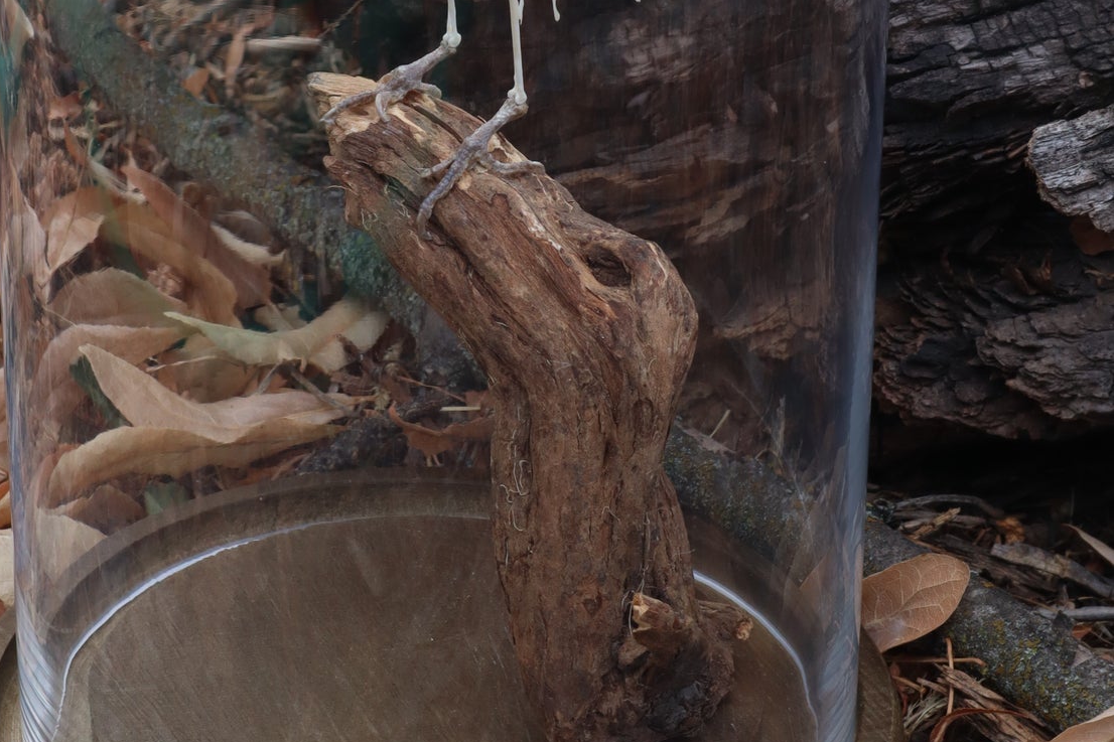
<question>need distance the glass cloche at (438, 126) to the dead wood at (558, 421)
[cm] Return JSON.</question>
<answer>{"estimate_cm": 6.0}</answer>
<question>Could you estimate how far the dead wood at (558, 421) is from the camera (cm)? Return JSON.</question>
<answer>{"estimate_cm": 58.0}</answer>
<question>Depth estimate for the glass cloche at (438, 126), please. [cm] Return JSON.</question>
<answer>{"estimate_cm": 58.7}</answer>
